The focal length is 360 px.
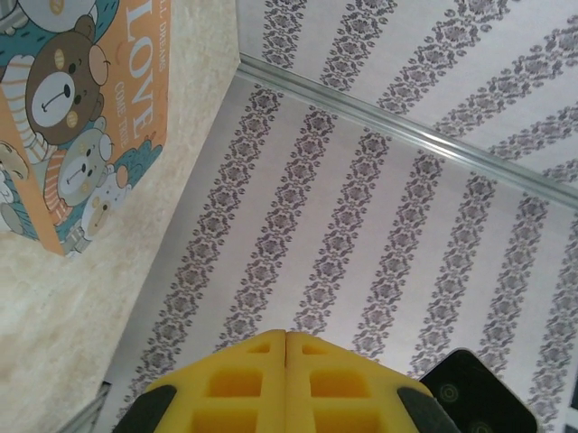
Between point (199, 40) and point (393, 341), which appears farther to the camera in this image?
point (393, 341)

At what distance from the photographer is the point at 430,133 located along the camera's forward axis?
2.624ft

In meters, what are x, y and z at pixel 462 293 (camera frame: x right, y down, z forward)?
(0.404, 0.167, 0.793)

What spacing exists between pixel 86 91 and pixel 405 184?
74.3 cm

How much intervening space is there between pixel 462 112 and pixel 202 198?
55.9cm

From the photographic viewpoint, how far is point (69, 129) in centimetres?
16.6

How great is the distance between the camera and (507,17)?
475 mm

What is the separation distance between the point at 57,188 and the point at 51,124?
0.114 feet

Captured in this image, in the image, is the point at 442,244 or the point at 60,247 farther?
the point at 442,244

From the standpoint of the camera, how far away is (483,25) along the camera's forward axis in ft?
1.640

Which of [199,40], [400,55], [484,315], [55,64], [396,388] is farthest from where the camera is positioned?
[484,315]

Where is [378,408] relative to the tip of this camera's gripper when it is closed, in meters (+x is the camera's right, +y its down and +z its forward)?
(0.015, -0.003, -0.036)

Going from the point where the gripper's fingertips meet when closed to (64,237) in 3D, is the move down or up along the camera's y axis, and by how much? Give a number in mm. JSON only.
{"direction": "up", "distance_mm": 24}

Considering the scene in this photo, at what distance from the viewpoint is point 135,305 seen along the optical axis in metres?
0.725

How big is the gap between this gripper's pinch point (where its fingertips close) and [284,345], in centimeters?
1.5

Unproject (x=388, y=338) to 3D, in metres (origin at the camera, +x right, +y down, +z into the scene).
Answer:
(0.230, 0.259, 0.768)

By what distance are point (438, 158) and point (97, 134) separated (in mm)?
787

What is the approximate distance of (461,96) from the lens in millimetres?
655

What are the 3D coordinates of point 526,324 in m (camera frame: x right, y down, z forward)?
(0.550, 0.237, 0.794)

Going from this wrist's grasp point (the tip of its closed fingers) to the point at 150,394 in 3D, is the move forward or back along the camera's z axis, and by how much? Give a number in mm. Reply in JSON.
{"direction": "back", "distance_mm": 33}

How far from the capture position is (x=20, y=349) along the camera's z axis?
336mm

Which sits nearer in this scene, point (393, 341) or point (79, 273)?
point (79, 273)

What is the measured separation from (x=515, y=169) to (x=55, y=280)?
90.6 centimetres

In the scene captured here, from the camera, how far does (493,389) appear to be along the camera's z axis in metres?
0.151

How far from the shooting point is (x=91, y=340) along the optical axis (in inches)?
20.12

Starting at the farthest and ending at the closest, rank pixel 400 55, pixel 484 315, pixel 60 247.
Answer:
pixel 484 315, pixel 400 55, pixel 60 247

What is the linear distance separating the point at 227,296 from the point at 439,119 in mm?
585
